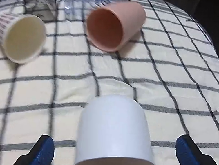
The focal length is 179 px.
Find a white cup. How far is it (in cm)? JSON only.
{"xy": [114, 130], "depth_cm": 12.8}
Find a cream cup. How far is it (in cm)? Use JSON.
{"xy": [21, 37], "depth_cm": 22.4}
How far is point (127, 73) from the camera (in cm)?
26.7
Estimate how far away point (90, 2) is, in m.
0.32
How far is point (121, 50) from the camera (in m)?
0.30
